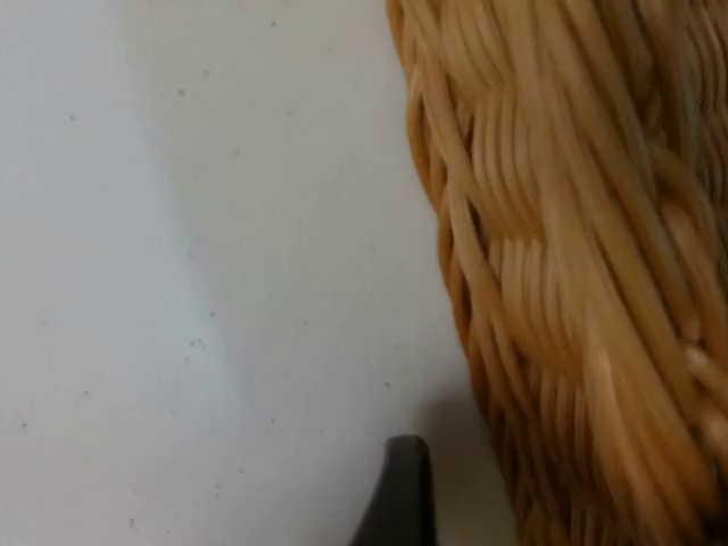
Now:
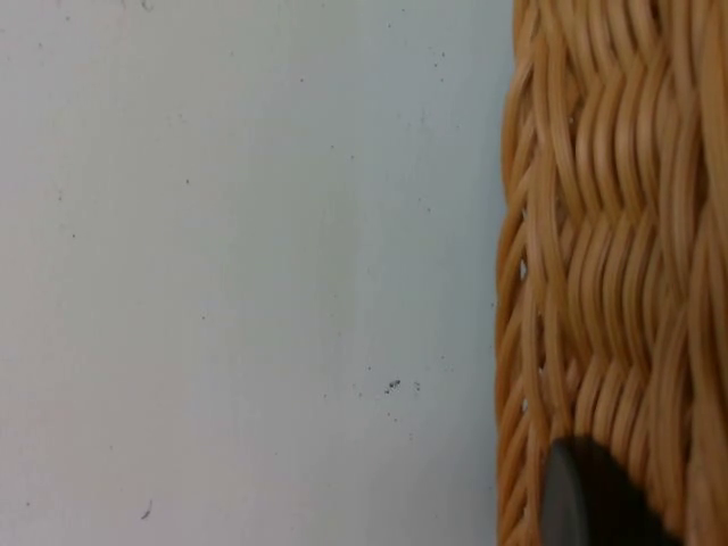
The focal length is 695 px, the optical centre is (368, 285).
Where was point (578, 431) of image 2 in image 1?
moved
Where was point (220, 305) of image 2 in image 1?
out of view
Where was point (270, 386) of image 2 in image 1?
out of view
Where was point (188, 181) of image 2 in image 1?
out of view
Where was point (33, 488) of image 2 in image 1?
out of view
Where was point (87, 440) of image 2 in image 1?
out of view
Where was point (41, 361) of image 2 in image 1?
out of view
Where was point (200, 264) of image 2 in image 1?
out of view
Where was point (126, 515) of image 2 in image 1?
out of view
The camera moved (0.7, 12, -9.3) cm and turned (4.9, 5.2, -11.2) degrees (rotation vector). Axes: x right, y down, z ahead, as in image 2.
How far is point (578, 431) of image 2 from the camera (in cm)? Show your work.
Same point in image 1: it moved, so can't triangulate
Depth ≈ 13.8 cm
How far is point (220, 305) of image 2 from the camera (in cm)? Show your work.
Same point in image 1: out of view, so can't triangulate
Depth ≈ 22.6 cm
